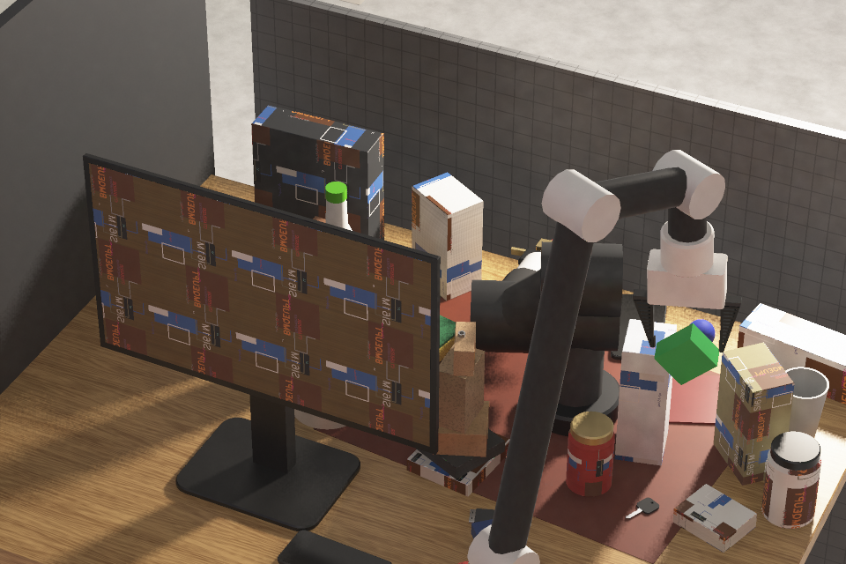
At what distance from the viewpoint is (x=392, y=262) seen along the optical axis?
3.093m

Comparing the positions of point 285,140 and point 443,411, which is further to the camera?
point 285,140

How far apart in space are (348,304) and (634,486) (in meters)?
0.523

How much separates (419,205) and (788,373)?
0.624 meters

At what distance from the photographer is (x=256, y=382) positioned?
3.327m

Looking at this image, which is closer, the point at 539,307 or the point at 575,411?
the point at 539,307

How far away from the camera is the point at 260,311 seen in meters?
3.248

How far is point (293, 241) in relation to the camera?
314.9 centimetres

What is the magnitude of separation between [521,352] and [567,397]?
0.316ft

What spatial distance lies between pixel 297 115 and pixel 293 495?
1.979 feet

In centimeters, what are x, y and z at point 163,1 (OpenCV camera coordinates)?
(-39.0, -42.2, 370.7)

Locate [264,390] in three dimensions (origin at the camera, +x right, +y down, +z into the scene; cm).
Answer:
(-21.4, 14.7, 332.8)

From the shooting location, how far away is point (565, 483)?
11.206 feet

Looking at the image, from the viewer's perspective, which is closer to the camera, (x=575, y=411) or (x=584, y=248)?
(x=584, y=248)

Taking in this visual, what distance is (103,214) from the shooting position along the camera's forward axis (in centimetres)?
328.0

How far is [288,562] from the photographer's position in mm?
3276

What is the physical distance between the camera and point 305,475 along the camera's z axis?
341.3 centimetres

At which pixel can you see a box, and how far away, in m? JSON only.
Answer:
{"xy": [715, 517], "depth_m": 3.322}
